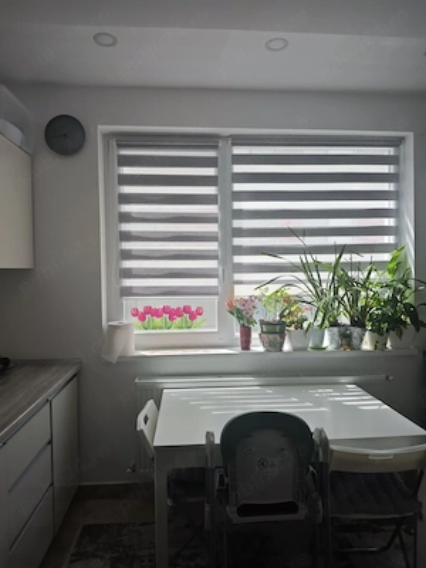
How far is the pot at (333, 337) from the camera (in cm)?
265.9
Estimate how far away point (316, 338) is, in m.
2.589
